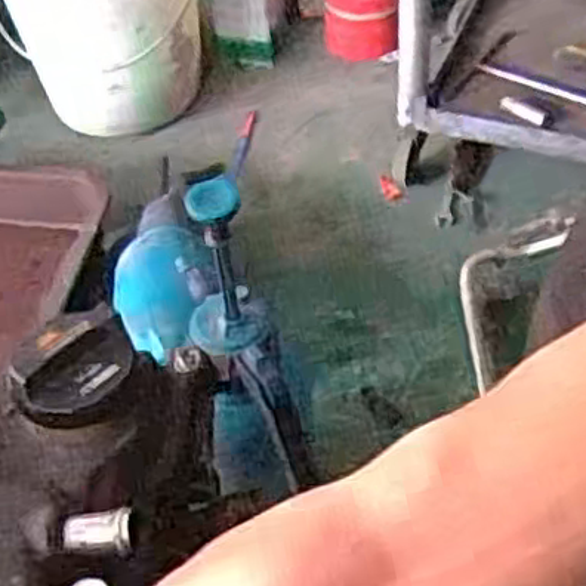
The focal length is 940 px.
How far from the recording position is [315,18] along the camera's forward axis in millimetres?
1688

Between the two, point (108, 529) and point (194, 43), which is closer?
point (108, 529)

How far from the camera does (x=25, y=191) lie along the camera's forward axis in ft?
4.182

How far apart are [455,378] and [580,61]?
1.653 feet

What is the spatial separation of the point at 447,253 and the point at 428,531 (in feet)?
3.416

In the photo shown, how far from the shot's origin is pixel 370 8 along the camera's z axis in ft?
4.880

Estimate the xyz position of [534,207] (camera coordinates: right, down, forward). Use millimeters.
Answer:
(330, -119, 1301)

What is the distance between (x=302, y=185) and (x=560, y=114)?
0.367 m

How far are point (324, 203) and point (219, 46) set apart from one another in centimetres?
38.4

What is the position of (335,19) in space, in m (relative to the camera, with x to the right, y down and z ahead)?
(0.069, -0.446, 1.500)

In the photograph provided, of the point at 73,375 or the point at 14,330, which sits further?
the point at 14,330

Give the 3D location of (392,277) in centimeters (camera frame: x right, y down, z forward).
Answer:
(13.0, -2.2, 124.1)

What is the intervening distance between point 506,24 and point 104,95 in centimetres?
60.6

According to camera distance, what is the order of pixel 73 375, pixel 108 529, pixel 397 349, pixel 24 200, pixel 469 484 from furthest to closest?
pixel 24 200, pixel 397 349, pixel 73 375, pixel 108 529, pixel 469 484

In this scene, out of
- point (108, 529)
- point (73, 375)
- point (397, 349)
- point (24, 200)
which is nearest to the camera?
point (108, 529)

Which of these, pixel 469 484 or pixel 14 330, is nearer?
pixel 469 484

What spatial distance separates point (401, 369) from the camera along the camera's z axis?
1116 mm

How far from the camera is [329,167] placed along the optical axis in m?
1.386

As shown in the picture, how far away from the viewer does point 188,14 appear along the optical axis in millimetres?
1308

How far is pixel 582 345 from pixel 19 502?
207 millimetres

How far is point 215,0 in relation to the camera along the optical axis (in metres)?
1.479

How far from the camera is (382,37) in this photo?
1.541m

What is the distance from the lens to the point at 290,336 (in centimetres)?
115.5
